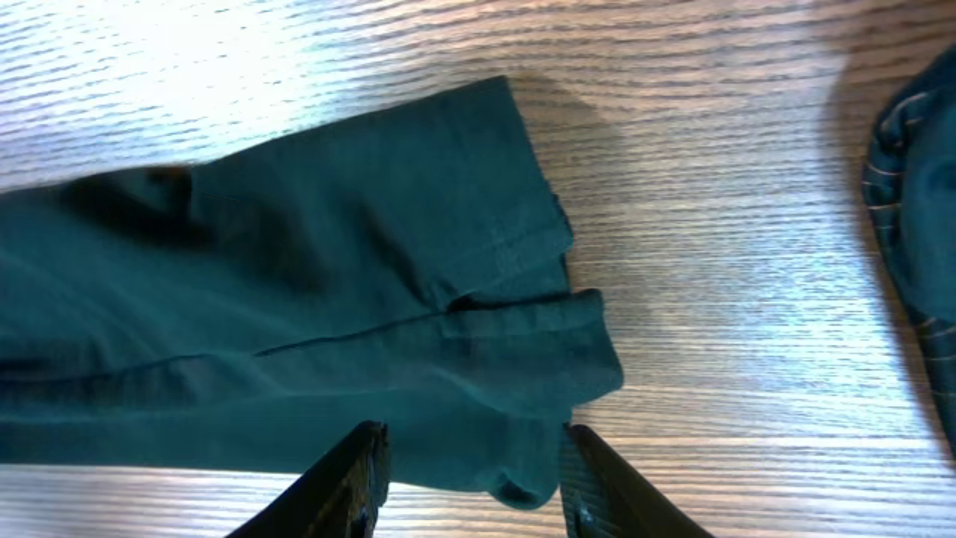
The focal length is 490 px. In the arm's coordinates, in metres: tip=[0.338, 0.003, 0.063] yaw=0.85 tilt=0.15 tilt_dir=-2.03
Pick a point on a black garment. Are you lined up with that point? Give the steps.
Black garment: at (284, 293)
Going straight down, the gripper lands at: (506, 279)
Error right in the image ≈ -0.077 m
Error up in the image ≈ -0.011 m
Image right, in the arm's axes = (cos(yaw), sin(yaw)) = (cos(0.85), sin(0.85)) = (0.660, 0.751)
Image up, in the arm's axes = (-sin(yaw), cos(yaw)) = (-0.751, 0.660)
Move = error right × image right + error up × image up = -0.077 × (0.660, 0.751) + (-0.011) × (-0.751, 0.660) = (-0.043, -0.065) m
Goal = tip + move = (0.338, 0.003) + (-0.043, -0.065) = (0.295, -0.062) m
Distance to move = √((-0.043)² + (-0.065)²) = 0.078 m
Lined up (within 0.02 m)? 0.078 ≥ 0.02, so no
